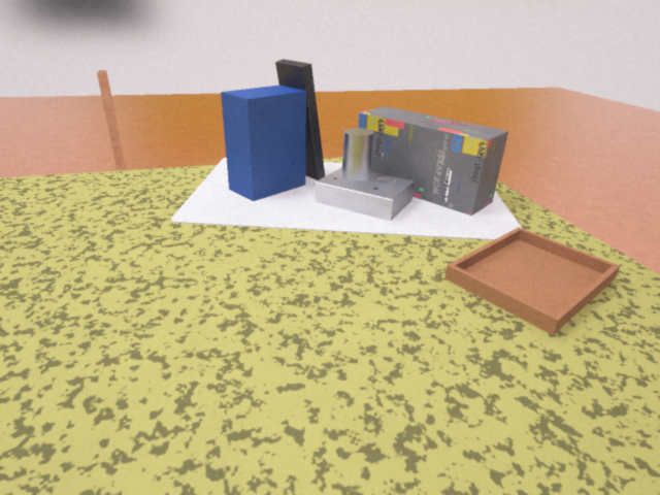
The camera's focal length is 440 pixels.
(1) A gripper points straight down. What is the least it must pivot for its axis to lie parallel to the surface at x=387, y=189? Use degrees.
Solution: 87°.
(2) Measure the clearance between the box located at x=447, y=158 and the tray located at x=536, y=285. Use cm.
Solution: 7 centimeters.
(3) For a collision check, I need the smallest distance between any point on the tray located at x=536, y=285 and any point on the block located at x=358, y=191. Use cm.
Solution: 12 centimeters.
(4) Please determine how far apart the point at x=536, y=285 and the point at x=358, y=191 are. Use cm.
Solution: 23 centimeters.
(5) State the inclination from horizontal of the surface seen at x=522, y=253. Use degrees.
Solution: 0°.
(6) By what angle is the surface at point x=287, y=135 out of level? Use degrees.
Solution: 90°.
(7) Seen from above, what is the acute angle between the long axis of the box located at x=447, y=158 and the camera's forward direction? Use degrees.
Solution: 49°.
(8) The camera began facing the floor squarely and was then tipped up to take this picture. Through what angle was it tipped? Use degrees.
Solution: 61°.
